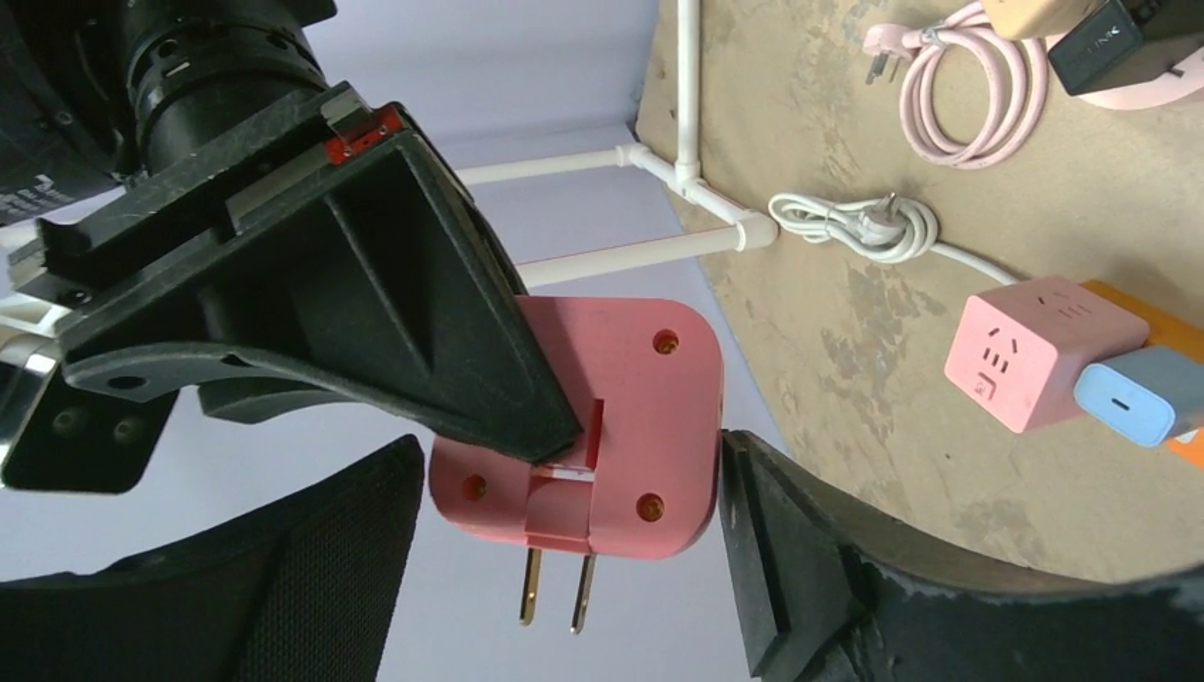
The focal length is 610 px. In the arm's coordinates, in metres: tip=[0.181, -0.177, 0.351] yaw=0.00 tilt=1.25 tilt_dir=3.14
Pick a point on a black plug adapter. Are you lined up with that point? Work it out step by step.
Black plug adapter: at (1135, 39)
Spot straight below the gripper: (578, 446)
Gap right in the picture ~ -0.097 m (measured in the arm's xy plane; from this camera angle, the point appears right of the landing spot)
Gap up in the picture ~ 0.030 m
Picture right, in the arm's axes = (cos(yaw), sin(yaw)) = (cos(0.00), sin(0.00)) = (1.000, 0.000)
Picture up, in the arm's axes = (-sin(yaw), cos(yaw)) = (0.000, 1.000)
Move = gap right * picture right + gap up * picture up = -0.097 * (1.000, 0.000) + 0.030 * (0.000, 1.000) = (-0.097, 0.030) m
Target = tip + move = (0.181, -0.177) + (-0.097, 0.030) = (0.084, -0.147) m
Length of the move = sqrt((-0.097)**2 + 0.030**2) = 0.102 m
Lined up (within 0.02 m)? 0.102 >= 0.02, so no
